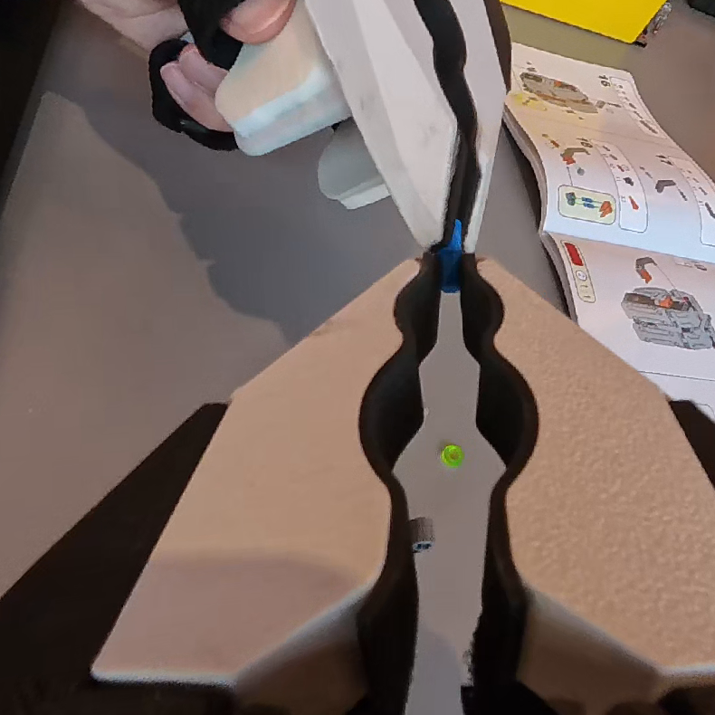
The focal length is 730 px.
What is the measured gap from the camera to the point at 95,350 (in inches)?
10.09

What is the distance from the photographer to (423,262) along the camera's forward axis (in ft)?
0.431

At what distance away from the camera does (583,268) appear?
338 mm

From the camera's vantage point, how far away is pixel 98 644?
7.2 centimetres

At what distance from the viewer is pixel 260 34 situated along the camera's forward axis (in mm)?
178

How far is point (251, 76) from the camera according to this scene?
185 mm
